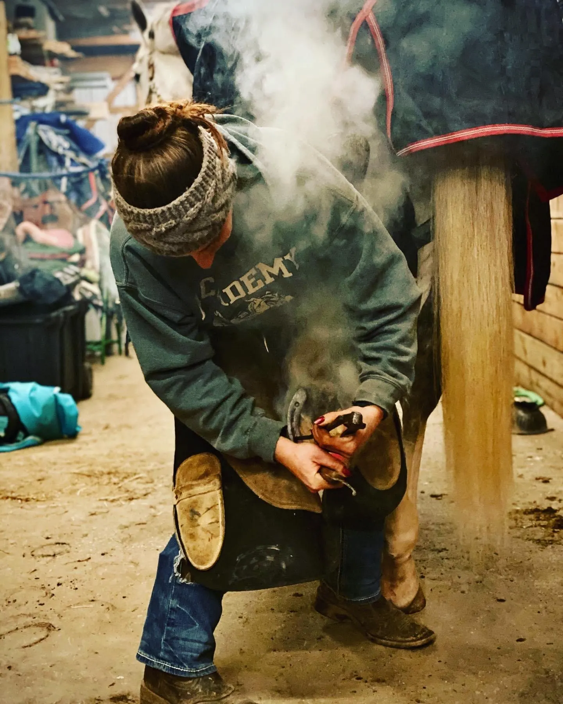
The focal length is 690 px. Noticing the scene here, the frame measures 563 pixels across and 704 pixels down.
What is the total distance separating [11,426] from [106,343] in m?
1.95

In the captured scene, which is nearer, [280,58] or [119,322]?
[280,58]

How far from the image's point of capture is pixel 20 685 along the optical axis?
4.46 feet

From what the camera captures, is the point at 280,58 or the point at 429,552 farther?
the point at 429,552

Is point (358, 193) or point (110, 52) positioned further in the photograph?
point (110, 52)

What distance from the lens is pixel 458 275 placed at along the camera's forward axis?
53.8 inches

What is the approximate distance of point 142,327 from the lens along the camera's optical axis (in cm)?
121

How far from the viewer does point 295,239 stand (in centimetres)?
125

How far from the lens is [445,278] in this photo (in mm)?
1382

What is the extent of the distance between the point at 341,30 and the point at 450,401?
2.54 feet

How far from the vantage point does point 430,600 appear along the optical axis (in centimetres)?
160

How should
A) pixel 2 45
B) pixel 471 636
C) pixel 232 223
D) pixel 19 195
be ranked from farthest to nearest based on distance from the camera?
pixel 19 195, pixel 2 45, pixel 471 636, pixel 232 223

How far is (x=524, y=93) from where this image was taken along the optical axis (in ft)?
3.94

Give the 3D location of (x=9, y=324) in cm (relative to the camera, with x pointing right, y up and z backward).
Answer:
(-135, 14, -340)

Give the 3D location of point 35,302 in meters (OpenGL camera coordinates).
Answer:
(-1.23, 0.25, -3.43)

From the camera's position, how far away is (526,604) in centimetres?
156

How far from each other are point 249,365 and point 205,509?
30 cm

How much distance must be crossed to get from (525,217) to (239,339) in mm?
657

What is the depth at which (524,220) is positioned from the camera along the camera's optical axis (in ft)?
4.77

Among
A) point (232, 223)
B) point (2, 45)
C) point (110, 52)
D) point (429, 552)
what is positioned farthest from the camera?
point (110, 52)

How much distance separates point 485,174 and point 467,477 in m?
0.62

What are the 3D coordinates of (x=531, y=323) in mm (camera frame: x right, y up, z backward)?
(1132, 130, -3107)

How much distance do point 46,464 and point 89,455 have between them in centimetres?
18
